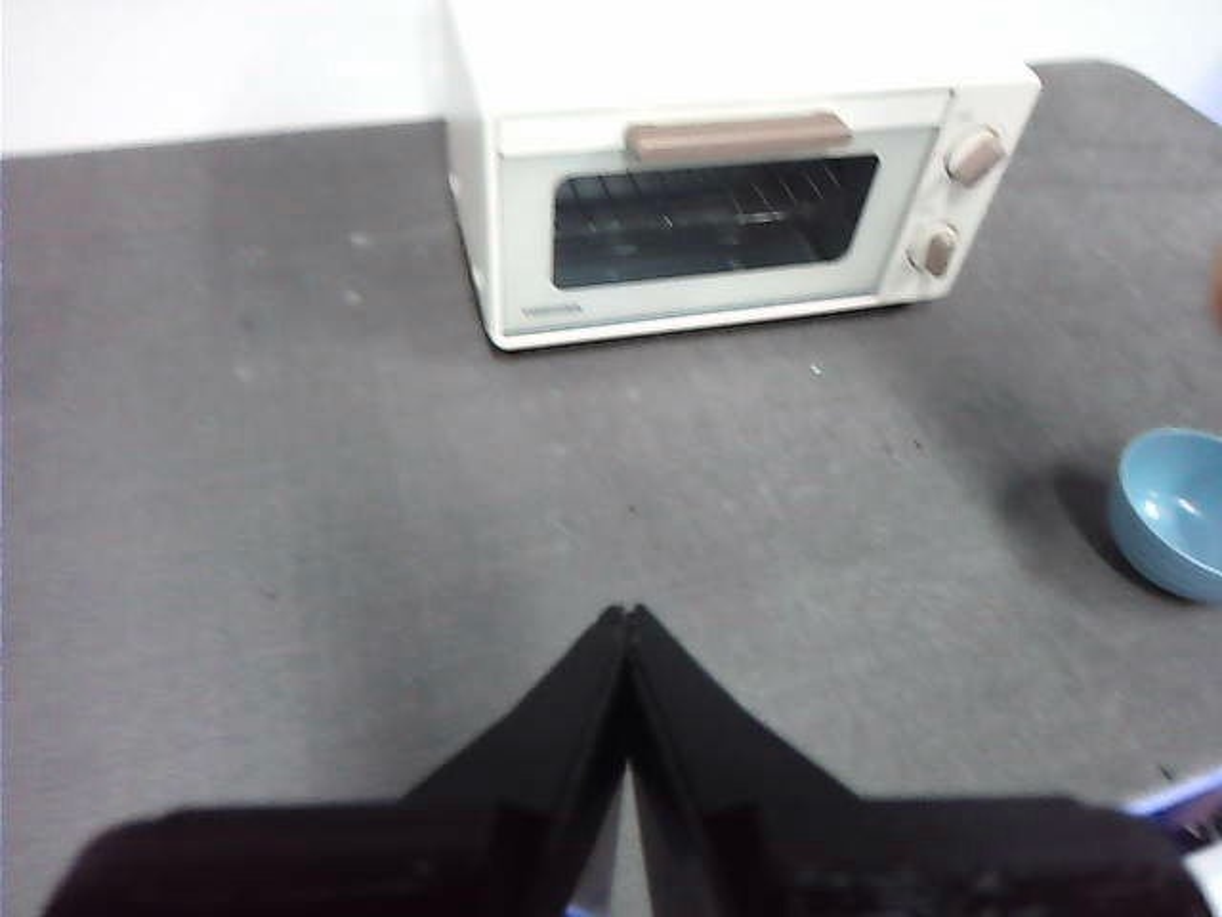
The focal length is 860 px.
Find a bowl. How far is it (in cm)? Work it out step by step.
Position in the image: (1173, 509)
Endpoints: (1164, 428), (1164, 591)
Span in the image = 591 - 428 = 163 px
Actual span ~ 10.7 cm
Distance = focal length * actual span / span in the image = 860 * 10.7 / 163 = 56.5 cm
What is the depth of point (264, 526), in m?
0.52
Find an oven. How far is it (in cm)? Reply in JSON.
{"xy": [736, 172], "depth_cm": 56.1}
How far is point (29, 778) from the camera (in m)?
0.42
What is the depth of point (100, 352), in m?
0.60
